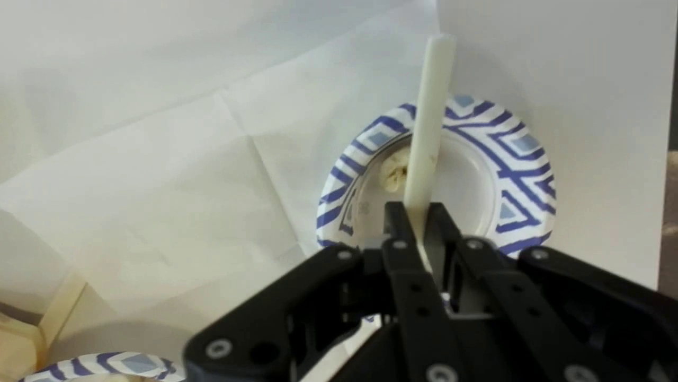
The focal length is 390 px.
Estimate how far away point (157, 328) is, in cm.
25.7
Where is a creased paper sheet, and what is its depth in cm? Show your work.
Pixel: (172, 202)
Edges: (212, 92), (270, 261)
Apparent size = √((270 - 212)² + (261 - 92)²) = 179 px
Physical size ≈ 11.2 cm
Distance = focal length · physical size / apparent size = 390 · 11.2 / 179 = 24.4 cm
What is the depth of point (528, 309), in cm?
9.0
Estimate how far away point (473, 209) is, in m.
0.26
